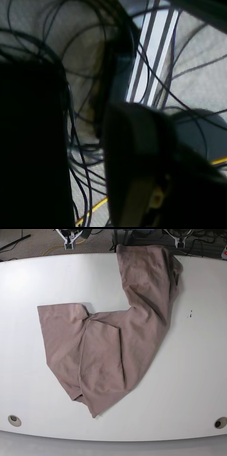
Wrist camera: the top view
(1) Estimate, in the real 3D scene, the distance from the spot at pixel column 5, row 27 to the black box @ column 2, row 161. Reply in plain English.
Solution: Best guess: 15.2 in.
(2) What's the distance from my viewpoint to the spot at pixel column 5, row 27? Reply in plain English.
Solution: 24.3 in.
(3) How much larger is the depth of the spot at pixel column 136, row 96 than that of the black box @ column 2, row 161? Reply in plain English.
Solution: Around 13.6 in, I think.
(4) Of the spot at pixel column 223, row 104 and the spot at pixel column 83, row 20, is the latter farther from the camera?
Solution: No.
(5) Can you tell how far the spot at pixel column 70, row 33 is from the camera? Reply in plain English.
Solution: Its depth is about 25.5 in.
(6) Depth reading at the spot at pixel column 80, row 9? Reply in plain English.
Solution: Roughly 24.9 in from the viewpoint.
(7) Depth of the spot at pixel column 44, row 3 from the viewer? Reply in plain English.
Solution: The spot at pixel column 44, row 3 sits about 24.2 in away.
